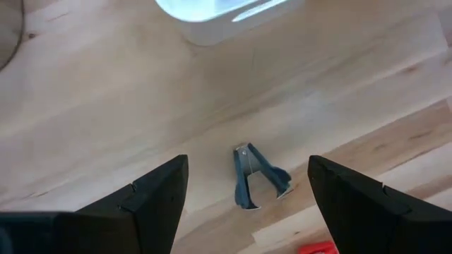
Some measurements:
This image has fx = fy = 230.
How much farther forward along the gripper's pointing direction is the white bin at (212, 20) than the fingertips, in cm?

4.8

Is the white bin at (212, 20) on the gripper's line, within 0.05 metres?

no

